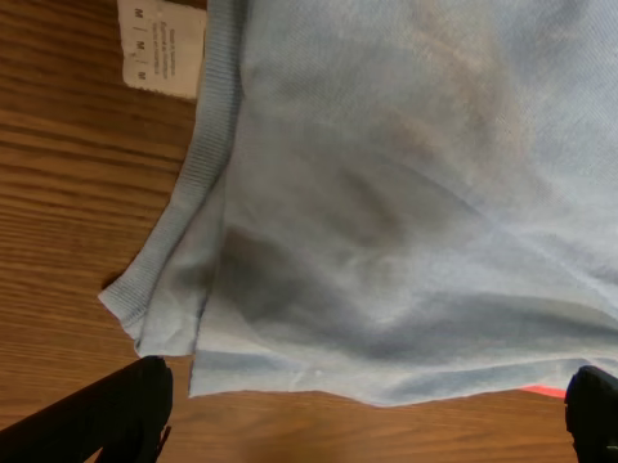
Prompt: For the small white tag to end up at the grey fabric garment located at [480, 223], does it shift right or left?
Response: right

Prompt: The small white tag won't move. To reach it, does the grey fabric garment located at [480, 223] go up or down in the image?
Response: up

